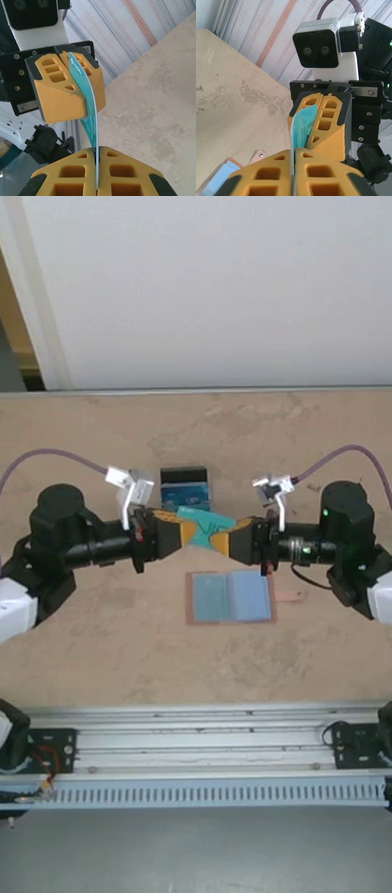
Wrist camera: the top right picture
- Determine whether the card at <304, 124> is within 6 cm of the end-effector fingertips. (yes/no)
- Yes
